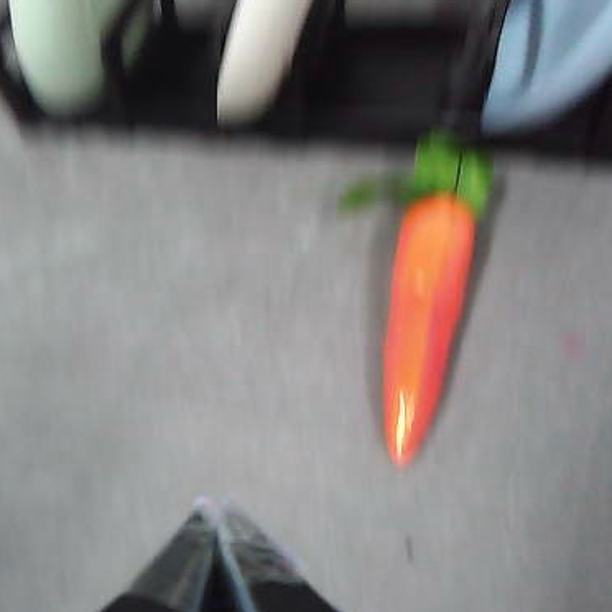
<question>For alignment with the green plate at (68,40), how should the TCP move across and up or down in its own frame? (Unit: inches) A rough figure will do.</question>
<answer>3 in left / 4 in up</answer>
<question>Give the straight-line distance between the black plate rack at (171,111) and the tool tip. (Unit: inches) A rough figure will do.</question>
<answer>16 in</answer>
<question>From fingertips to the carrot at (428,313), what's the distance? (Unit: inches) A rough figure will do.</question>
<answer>10 in</answer>
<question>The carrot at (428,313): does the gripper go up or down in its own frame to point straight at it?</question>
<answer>down</answer>
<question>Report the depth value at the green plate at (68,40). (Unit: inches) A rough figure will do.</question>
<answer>17 in</answer>
